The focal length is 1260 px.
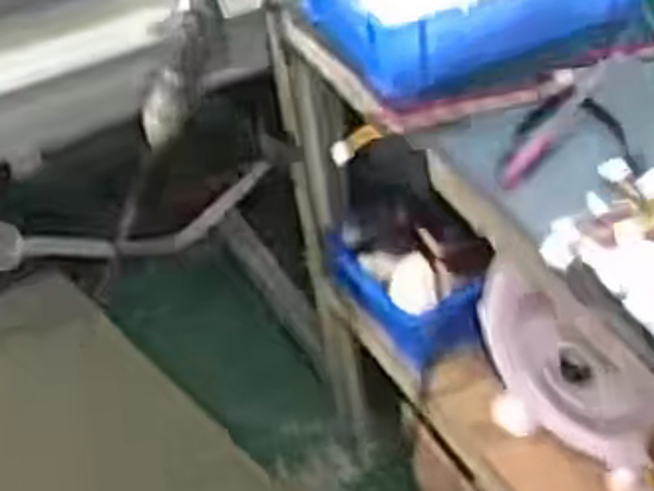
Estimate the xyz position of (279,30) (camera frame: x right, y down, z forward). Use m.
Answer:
(-0.049, -0.227, 1.352)

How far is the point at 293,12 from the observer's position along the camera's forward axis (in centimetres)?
132.8

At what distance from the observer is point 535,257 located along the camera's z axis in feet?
3.29

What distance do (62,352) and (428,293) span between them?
60.4 centimetres

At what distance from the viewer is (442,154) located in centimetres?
111.4

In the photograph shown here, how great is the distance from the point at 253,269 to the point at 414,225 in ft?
1.62

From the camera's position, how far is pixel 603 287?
934 millimetres

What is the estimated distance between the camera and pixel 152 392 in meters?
1.77

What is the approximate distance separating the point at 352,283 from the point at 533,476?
322 millimetres

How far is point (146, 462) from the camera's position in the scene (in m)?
1.78

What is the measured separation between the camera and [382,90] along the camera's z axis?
119.7 centimetres

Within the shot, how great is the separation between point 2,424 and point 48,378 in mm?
92

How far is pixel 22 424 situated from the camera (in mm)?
1795

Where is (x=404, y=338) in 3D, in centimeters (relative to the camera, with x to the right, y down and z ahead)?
(9.1, 10.9, 145.2)

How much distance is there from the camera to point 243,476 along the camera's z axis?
5.710ft

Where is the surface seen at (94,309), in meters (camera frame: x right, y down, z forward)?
(-0.321, 0.090, 1.775)
